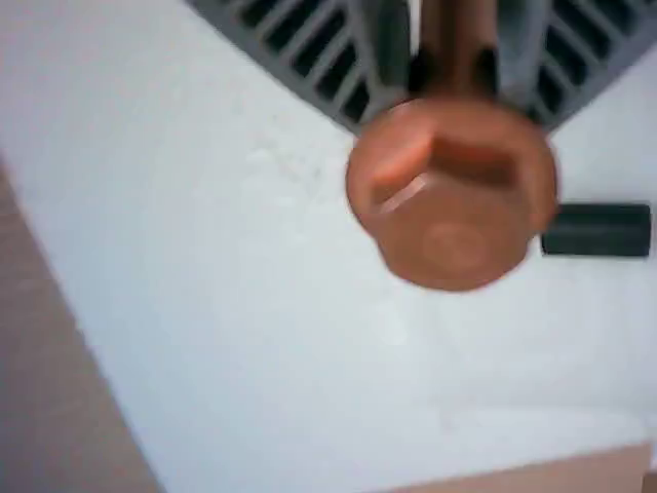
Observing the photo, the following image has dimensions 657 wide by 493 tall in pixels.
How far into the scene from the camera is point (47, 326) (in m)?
0.277

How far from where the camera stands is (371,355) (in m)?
0.313

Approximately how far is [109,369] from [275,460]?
4.43 inches

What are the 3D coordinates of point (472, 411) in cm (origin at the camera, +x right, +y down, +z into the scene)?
(9.7, 11.0, 31.2)

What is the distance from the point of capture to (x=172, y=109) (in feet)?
1.084

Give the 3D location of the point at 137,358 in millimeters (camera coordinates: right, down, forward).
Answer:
(-116, 68, 282)

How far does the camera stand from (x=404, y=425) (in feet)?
0.984

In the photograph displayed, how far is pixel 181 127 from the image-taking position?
332mm

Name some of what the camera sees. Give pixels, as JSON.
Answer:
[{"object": "copper bolt", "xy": [452, 194]}]

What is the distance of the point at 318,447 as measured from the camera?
0.933ft

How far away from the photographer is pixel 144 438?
266 millimetres

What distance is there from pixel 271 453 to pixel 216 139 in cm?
21.5

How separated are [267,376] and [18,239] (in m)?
0.177

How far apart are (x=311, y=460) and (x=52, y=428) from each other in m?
0.147

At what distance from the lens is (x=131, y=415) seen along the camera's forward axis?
0.884 feet
